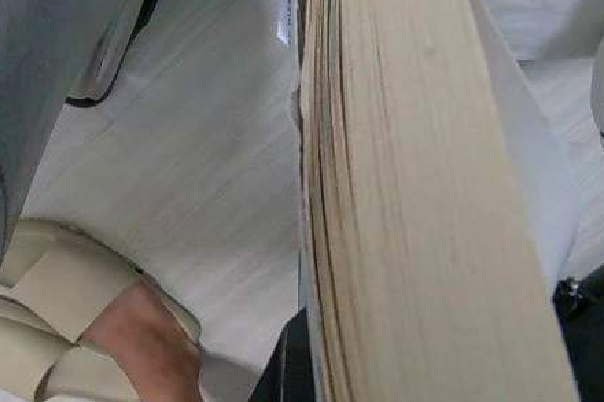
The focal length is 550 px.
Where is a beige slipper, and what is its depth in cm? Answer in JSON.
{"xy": [65, 276], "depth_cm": 57.7}
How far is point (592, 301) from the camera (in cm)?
75.1
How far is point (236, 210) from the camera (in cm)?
60.9
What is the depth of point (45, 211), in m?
0.580
